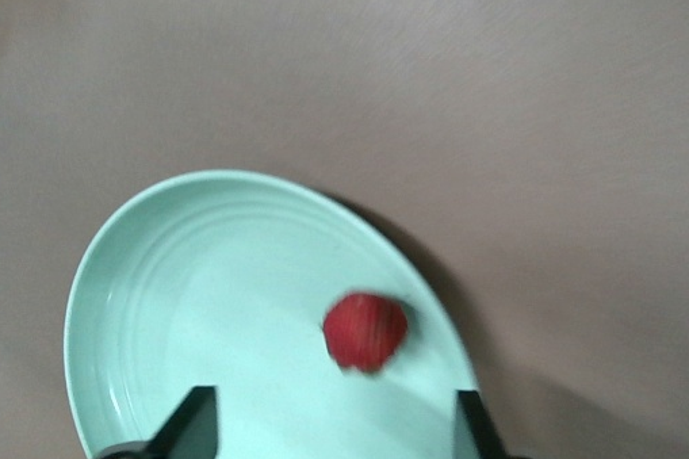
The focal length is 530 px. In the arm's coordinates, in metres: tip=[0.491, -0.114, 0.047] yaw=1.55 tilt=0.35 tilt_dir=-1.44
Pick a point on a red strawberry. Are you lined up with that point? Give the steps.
Red strawberry: pixel (366, 325)
Where the gripper would land: (386, 367)
Offset right in the image ≈ 0.000 m
Offset up in the image ≈ 0.024 m
Image right, in the arm's axes = (cos(yaw), sin(yaw)) = (cos(1.55), sin(1.55)) = (0.021, 1.000)
Image up, in the arm's axes = (-sin(yaw), cos(yaw)) = (-1.000, 0.021)
Move = offset right · image right + offset up · image up = 0.000 · (0.021, 1.000) + 0.024 · (-1.000, 0.021) = (-0.024, 0.001) m
Target = tip + move = (0.491, -0.114) + (-0.024, 0.001) = (0.467, -0.113) m
Distance to move = √((-0.024)² + 0.001²) = 0.024 m
Lined up (within 0.02 m)? 0.024 ≥ 0.02, so no
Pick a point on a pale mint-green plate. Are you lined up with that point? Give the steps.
Pale mint-green plate: pixel (209, 282)
Where the gripper would land: (386, 367)
Offset right in the image ≈ -0.084 m
Offset up in the image ≈ 0.030 m
Image right, in the arm's axes = (cos(yaw), sin(yaw)) = (cos(1.55), sin(1.55)) = (0.021, 1.000)
Image up, in the arm's axes = (-sin(yaw), cos(yaw)) = (-1.000, 0.021)
Move = offset right · image right + offset up · image up = -0.084 · (0.021, 1.000) + 0.030 · (-1.000, 0.021) = (-0.032, -0.083) m
Target = tip + move = (0.491, -0.114) + (-0.032, -0.083) = (0.459, -0.197) m
Distance to move = √((-0.032)² + (-0.083)²) = 0.089 m
Lined up (within 0.02 m)? 0.089 ≥ 0.02, so no
